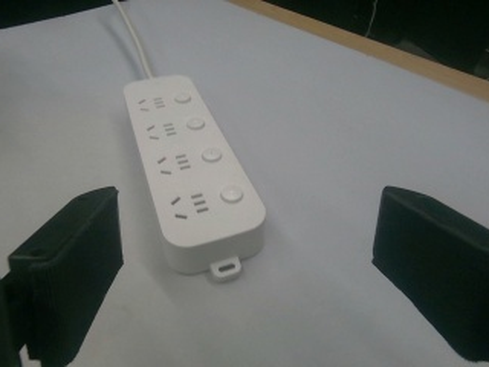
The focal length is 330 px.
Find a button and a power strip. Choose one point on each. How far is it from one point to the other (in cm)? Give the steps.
Button: at (231, 194), depth ≈ 21.8 cm
Power strip: at (210, 207), depth ≈ 21.2 cm
Offset across the image ≈ 1.6 cm
Depth offset = 21.8 − 21.2 = 0.6 cm
Total distance = √(offset across the image² + depth offset²) = √(1.6² + 0.6²) = 1.7 cm
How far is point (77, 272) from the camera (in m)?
0.072
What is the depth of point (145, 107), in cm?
29.2
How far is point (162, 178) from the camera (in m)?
0.231
